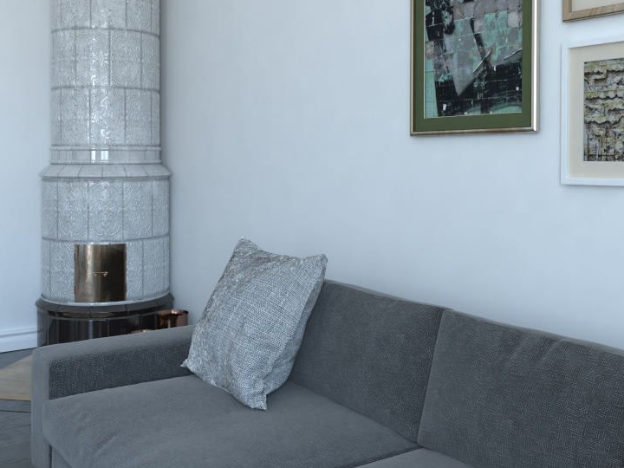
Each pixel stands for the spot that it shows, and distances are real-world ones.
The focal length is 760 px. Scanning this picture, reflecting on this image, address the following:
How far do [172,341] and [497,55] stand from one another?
150 cm

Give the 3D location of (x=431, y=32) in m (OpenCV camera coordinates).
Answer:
(0.41, -0.70, 2.60)

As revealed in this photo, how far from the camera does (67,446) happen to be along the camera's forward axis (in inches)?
89.4

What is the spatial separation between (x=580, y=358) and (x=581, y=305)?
0.45 metres

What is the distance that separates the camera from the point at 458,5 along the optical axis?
8.15ft

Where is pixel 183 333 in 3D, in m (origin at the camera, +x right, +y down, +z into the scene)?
(-0.47, 0.36, 2.86)

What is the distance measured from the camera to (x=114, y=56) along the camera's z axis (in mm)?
4057

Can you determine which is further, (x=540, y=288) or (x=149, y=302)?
(x=149, y=302)

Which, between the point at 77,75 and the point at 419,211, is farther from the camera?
the point at 77,75

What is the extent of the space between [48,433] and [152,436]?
436 millimetres

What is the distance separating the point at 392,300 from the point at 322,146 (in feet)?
3.39

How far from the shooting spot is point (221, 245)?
3.98 m

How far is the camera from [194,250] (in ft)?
13.9

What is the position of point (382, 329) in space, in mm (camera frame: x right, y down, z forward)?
(210, 282, 2301)

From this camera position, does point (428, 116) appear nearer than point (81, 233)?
Yes

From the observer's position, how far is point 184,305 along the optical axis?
14.4ft

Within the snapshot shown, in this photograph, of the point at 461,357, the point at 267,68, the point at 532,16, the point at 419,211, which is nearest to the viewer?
the point at 461,357

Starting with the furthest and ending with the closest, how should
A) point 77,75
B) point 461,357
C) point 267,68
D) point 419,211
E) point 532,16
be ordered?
point 77,75, point 267,68, point 419,211, point 532,16, point 461,357

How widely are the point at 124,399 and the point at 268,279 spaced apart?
573 millimetres

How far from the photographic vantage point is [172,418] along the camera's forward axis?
2292 mm

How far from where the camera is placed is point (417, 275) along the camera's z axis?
2.75 meters

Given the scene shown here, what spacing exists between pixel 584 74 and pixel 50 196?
118 inches

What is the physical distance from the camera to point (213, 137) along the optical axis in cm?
399
